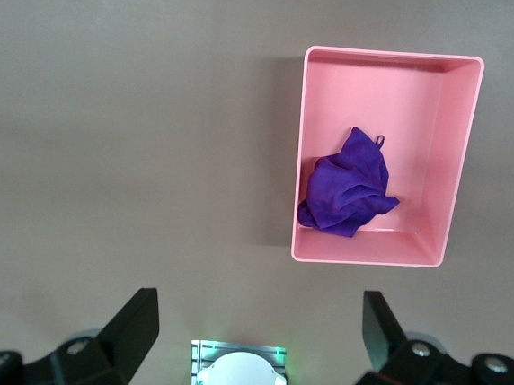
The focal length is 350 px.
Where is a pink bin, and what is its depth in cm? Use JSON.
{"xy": [415, 98], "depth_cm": 57.2}
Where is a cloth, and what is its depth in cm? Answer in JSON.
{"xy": [350, 179], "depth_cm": 55.0}
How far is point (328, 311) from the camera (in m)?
0.693
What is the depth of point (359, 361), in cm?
72.8
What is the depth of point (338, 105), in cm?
57.6
